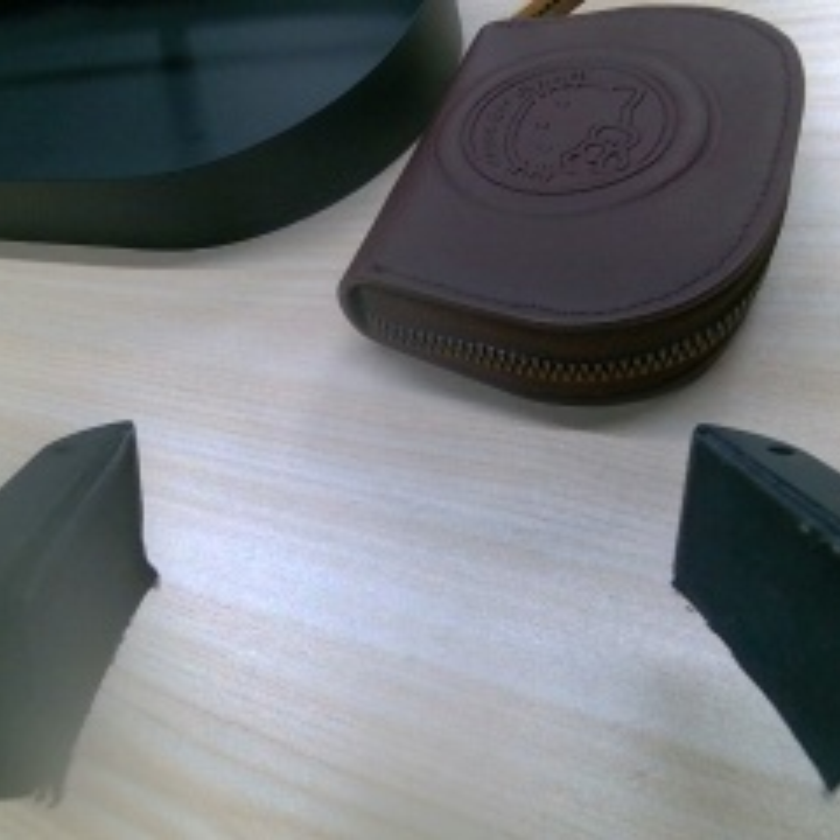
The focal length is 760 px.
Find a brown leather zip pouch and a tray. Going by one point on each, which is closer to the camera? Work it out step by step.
Brown leather zip pouch: at (558, 271), depth ~ 15.4 cm
Tray: at (138, 124), depth ~ 27.6 cm
Comparison: 15.4 < 27.6
Closer to the camera: brown leather zip pouch
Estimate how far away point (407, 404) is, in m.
0.179
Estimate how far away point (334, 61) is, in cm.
25.8
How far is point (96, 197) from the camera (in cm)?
22.3
